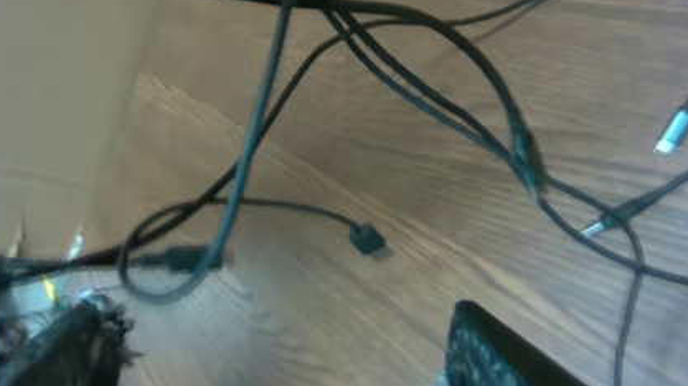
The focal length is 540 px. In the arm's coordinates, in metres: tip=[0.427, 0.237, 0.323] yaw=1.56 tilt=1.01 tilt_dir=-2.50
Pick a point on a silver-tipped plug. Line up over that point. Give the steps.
Silver-tipped plug: pixel (680, 124)
Spot straight below the gripper: (675, 310)
Error right in the picture: about 0.023 m
Error up in the picture: about 0.114 m
Picture right, in the arm's axes = (cos(yaw), sin(yaw)) = (cos(1.56), sin(1.56)) = (0.011, 1.000)
Picture up, in the arm's axes = (-sin(yaw), cos(yaw)) = (-1.000, 0.011)
Move = error right * picture right + error up * picture up = 0.023 * (0.011, 1.000) + 0.114 * (-1.000, 0.011) = (-0.114, 0.024) m
New position = tip + move = (0.427, 0.237) + (-0.114, 0.024) = (0.313, 0.261) m
Distance to move = sqrt((-0.114)^2 + 0.024^2) = 0.116 m
Lined up before moving (within 0.02 m)? 0.116 >= 0.02, so no
